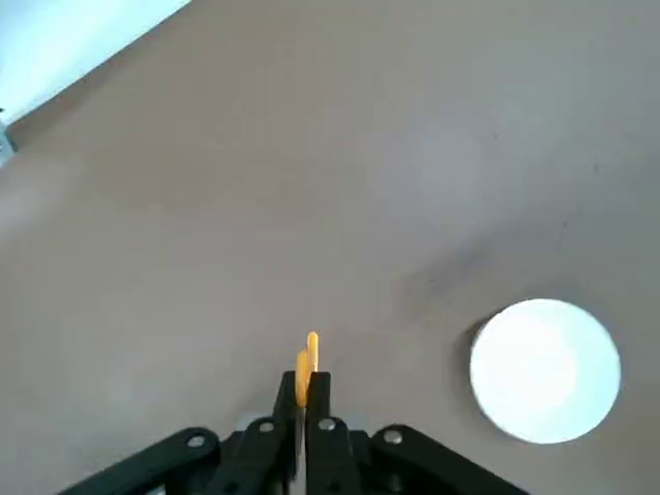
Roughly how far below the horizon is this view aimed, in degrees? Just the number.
84

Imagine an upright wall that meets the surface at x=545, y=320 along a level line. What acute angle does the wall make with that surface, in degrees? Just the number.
41

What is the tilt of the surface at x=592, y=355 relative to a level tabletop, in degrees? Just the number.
56

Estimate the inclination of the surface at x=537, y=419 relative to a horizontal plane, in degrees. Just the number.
60

